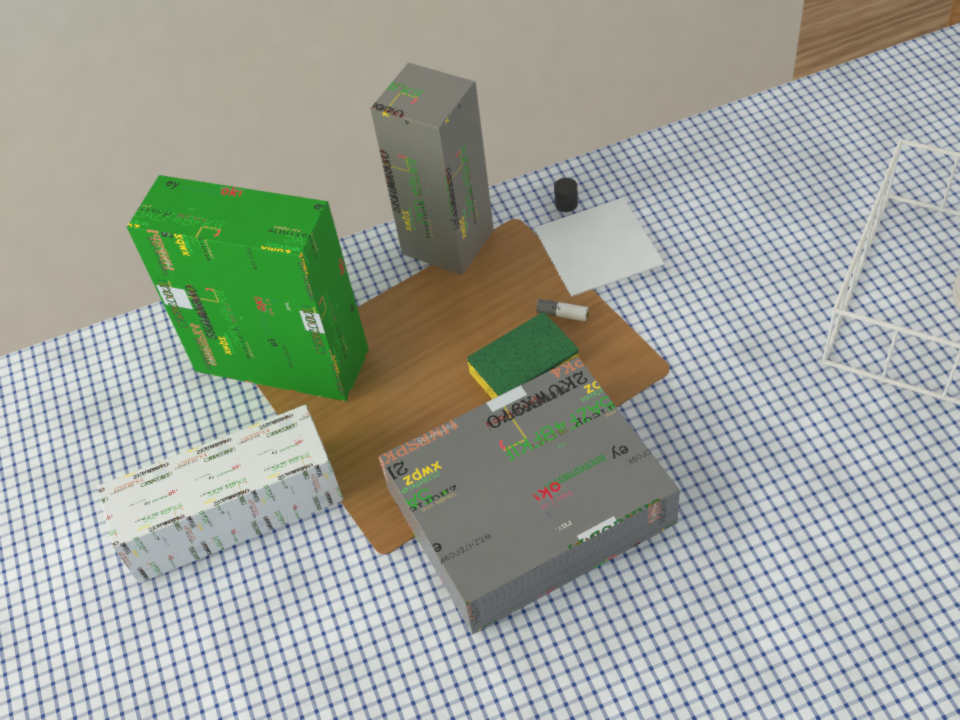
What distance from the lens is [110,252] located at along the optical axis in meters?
1.643

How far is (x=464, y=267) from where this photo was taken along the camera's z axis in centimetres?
123.6

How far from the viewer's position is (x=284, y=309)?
106.0 centimetres

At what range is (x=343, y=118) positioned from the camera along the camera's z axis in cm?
162.1

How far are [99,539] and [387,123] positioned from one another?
18.12 inches

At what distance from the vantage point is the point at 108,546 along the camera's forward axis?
3.572ft

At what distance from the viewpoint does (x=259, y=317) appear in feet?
3.549

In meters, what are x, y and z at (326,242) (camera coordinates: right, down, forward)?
(-0.132, -0.101, 1.038)

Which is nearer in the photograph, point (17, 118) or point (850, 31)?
point (17, 118)

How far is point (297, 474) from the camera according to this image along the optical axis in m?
1.034

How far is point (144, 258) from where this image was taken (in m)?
1.060

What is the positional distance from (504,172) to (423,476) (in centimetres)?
87.2

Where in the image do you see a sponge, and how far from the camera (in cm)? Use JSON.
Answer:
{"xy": [521, 356], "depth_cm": 113.9}

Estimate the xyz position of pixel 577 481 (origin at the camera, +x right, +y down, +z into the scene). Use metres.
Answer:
(0.082, 0.102, 1.014)

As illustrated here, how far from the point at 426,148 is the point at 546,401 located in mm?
258

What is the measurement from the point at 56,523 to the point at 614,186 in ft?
2.161

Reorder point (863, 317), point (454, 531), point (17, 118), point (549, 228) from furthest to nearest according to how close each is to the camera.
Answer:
point (17, 118), point (549, 228), point (863, 317), point (454, 531)

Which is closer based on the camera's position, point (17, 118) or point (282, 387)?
point (282, 387)
